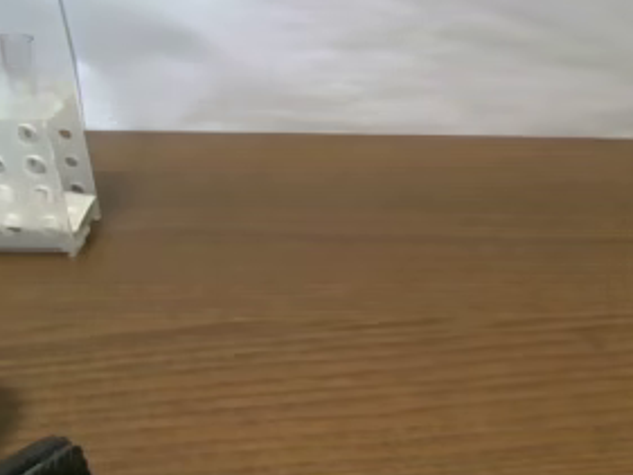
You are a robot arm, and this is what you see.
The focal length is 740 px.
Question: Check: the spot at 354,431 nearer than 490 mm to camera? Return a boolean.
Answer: true

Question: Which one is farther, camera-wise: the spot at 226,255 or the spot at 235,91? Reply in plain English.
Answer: the spot at 235,91

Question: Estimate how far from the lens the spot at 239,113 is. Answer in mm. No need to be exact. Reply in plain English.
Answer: 629 mm from the camera.

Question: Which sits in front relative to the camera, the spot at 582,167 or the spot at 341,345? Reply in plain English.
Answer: Looks like the spot at 341,345.

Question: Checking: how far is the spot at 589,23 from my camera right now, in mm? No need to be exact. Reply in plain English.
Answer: I'd estimate 575 mm.

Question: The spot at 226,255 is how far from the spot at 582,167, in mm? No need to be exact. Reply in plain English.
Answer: It comes to 294 mm.

